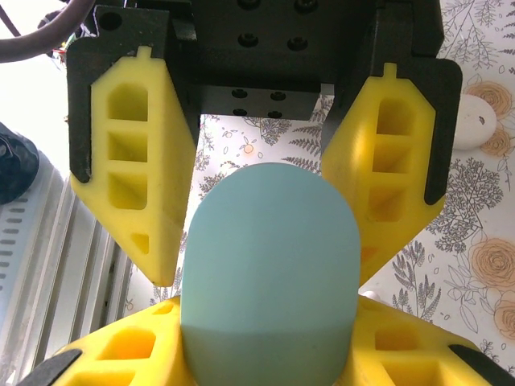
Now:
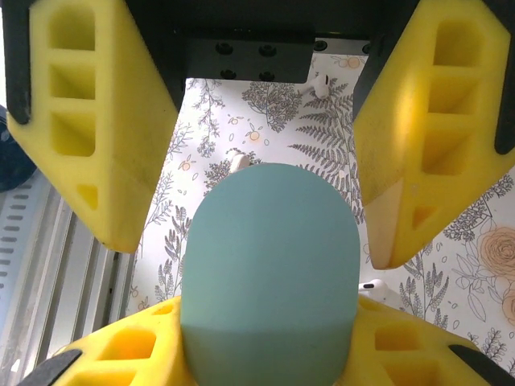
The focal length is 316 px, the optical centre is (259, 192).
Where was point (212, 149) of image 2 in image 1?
[207, 163]
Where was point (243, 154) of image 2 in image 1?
[237, 167]
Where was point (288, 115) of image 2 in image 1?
[281, 128]
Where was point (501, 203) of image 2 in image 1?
[492, 214]
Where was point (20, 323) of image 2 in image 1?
[15, 338]
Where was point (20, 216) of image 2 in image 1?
[16, 230]
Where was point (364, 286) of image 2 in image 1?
hidden
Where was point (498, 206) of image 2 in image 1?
[488, 217]
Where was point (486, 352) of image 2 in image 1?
hidden
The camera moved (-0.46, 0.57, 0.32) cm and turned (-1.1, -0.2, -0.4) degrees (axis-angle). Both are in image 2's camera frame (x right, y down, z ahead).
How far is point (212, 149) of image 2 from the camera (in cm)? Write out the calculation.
Same point in image 1: (207, 163)
Lens distortion: small
Corrected for the turn = (207, 163) rotated by (1.1, 0.2, 0.4) degrees = (208, 157)
Disparity in y = 157 - 149 = 8 px, too small to triangulate
Depth by eye ≈ 30.3 cm
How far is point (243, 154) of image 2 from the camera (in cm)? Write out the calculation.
Same point in image 1: (237, 167)
Lens distortion: small
Corrected for the turn = (237, 167) rotated by (1.1, 0.2, 0.4) degrees = (238, 161)
Disparity in y = 161 - 154 = 7 px, too small to triangulate
Depth by eye ≈ 28.4 cm
